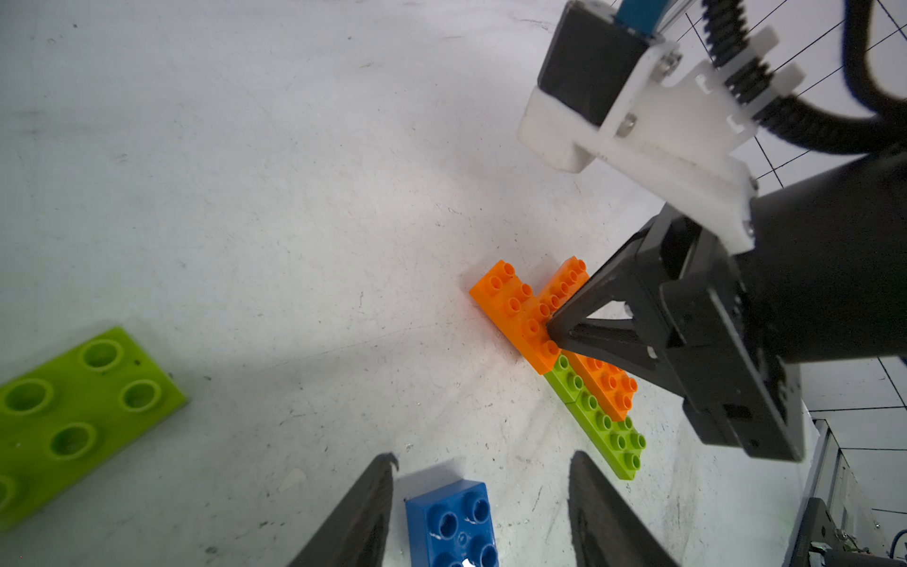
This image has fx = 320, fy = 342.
Question: What is the depth gap between the gripper fingertips and the blue square brick at (x=454, y=525), along the approach direction only? Measure in cm. Roughly is fine.
Answer: 1 cm.

Question: To center the blue square brick at (x=454, y=525) on the gripper's axis, what sideways and vertical motion is required? Measure in cm. Roughly is fine.
Answer: Left by 0 cm, down by 5 cm.

